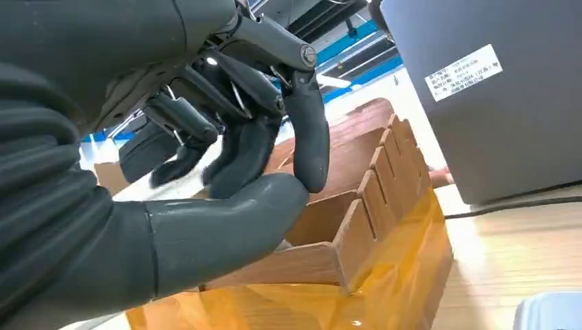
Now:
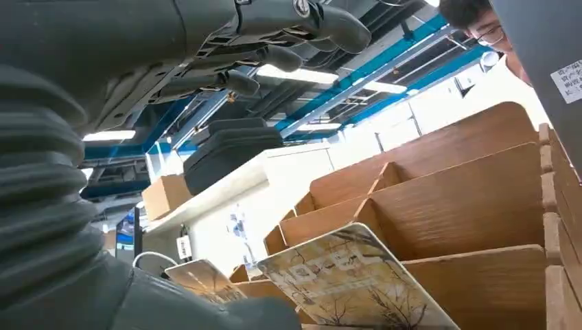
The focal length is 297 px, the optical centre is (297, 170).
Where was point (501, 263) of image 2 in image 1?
[336, 203]
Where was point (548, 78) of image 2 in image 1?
[423, 81]
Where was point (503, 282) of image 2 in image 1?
[338, 216]
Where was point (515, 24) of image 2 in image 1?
[400, 36]
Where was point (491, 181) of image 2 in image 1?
[360, 155]
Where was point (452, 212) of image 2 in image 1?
[336, 180]
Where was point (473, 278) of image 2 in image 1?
[323, 216]
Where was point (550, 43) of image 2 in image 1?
[423, 54]
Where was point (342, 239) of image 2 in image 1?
moved
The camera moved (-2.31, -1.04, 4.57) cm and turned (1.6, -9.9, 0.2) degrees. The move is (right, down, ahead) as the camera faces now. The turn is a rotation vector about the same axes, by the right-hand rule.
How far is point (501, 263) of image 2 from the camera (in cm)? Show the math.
Same point in image 1: (336, 203)
Lens distortion: small
With the camera's turn undone = (336, 203) rotated by (-1.6, 9.9, -0.2) degrees = (390, 213)
Parallax in x = 390 - 501 = -111 px
Pixels from centre = 390 - 297 = 93 px
Depth = (focal length * move right - pixels from centre * move ahead) / parallax = (297 * (-2.31) - 93 * 4.57) / (-111) = (-686.07 - 425.01) / (-111) = -1111.08 / (-111) = 10.0 cm
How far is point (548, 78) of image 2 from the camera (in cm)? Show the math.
Same point in image 1: (423, 81)
Lens distortion: small
With the camera's turn undone = (423, 81) rotated by (-1.6, 9.9, -0.2) degrees = (487, 81)
Parallax in x = 487 - 548 = -61 px
Pixels from centre = 487 - 297 = 190 px
Depth = (focal length * move right - pixels from centre * move ahead) / parallax = (297 * (-2.31) - 190 * 4.57) / (-61) = (-686.07 - 868.3) / (-61) = -1554.37 / (-61) = 25.5 cm
